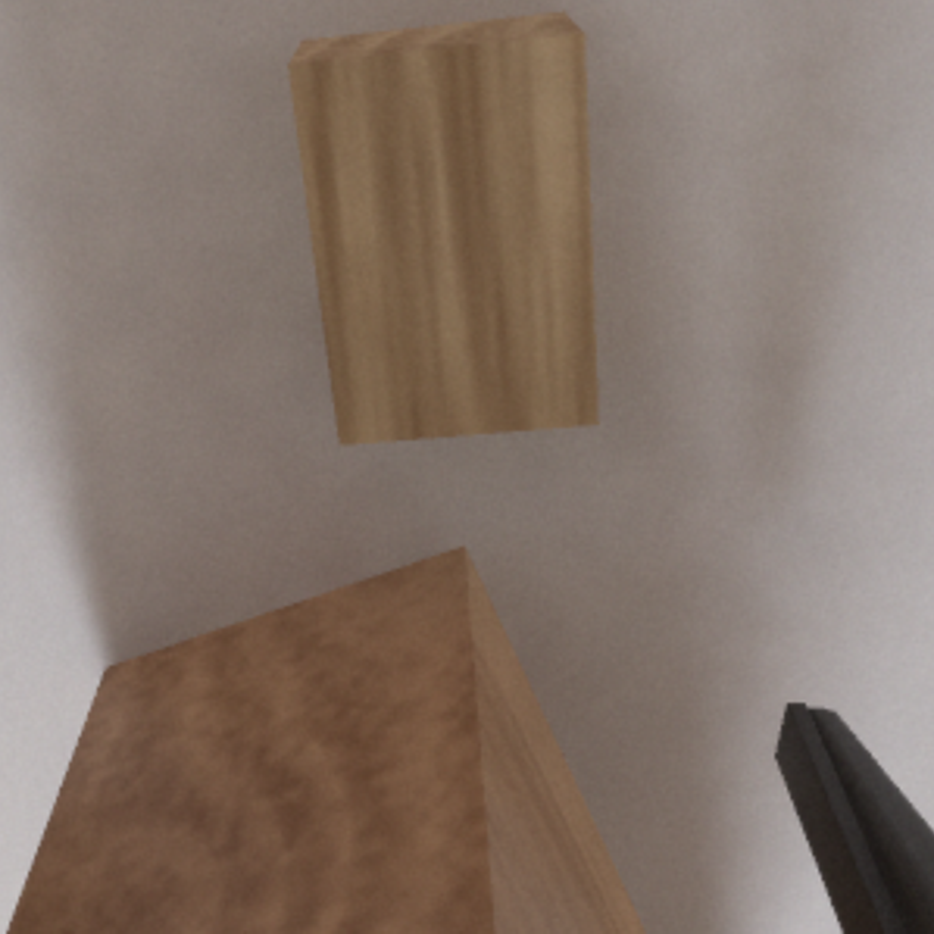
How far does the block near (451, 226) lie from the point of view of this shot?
The range from the camera to the block near (451, 226) is 10.8cm.
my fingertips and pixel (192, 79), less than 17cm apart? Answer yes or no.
Yes.
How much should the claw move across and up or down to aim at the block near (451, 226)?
The lateral and vertical move bringing the gripper in line with the block near (451, 226) is 0.6cm to the right and 5.8cm up.
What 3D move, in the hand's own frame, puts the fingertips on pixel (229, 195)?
In gripper coordinates, the offset from the fingertips to pixel (229, 195) is 1.7cm to the left, 5.7cm up and 1.3cm forward.
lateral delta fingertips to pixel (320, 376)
The arm's lateral step to align the jaws with pixel (320, 376) is 0.8cm to the left.
